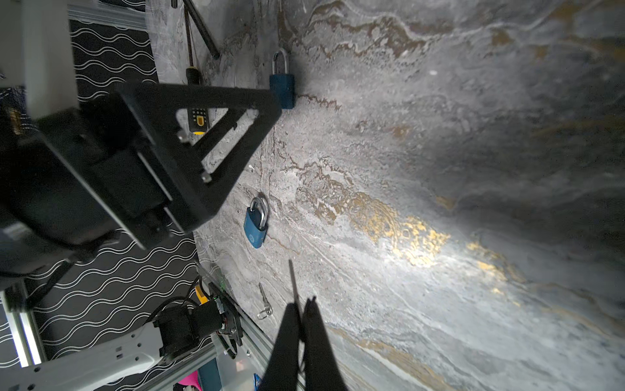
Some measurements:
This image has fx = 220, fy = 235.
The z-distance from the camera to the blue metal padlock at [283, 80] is 16.9 cm.
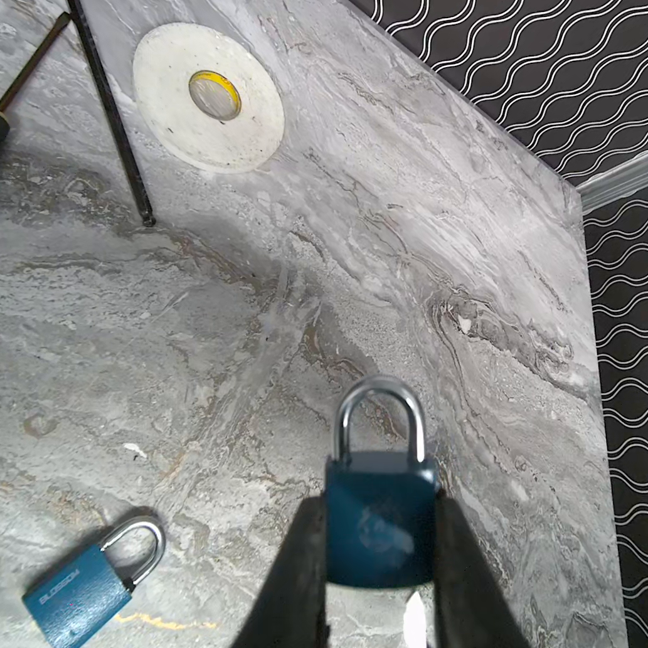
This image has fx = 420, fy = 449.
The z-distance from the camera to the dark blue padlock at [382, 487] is 8.8 cm.
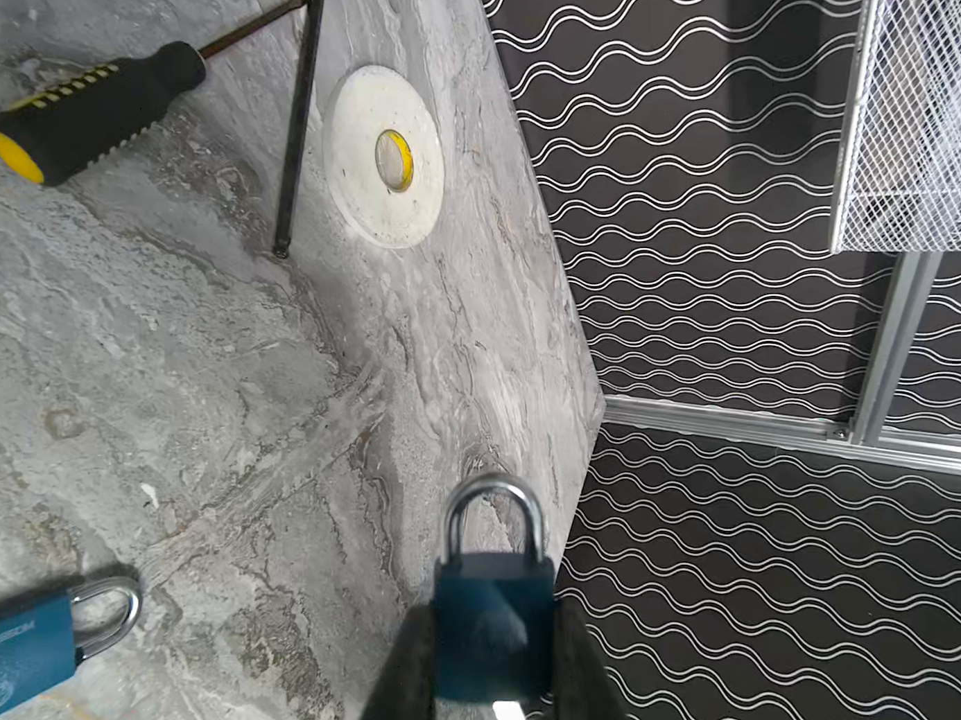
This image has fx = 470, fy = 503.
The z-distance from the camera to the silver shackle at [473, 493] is 9.3 cm.
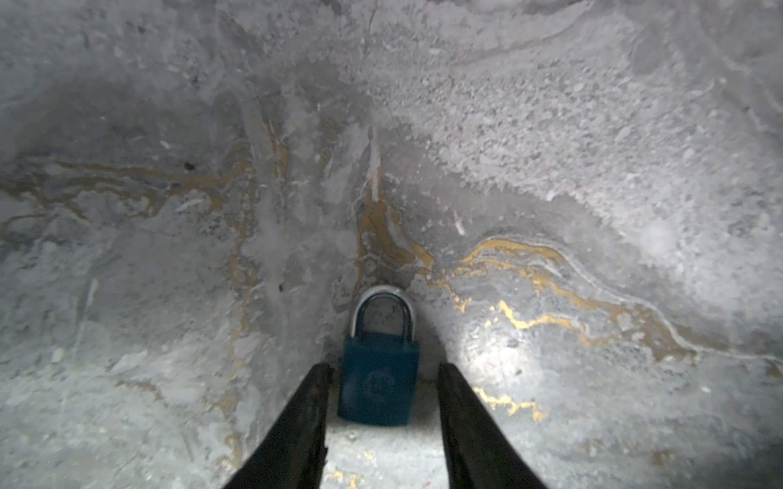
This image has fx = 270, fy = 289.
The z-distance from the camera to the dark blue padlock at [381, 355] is 8.6 cm.
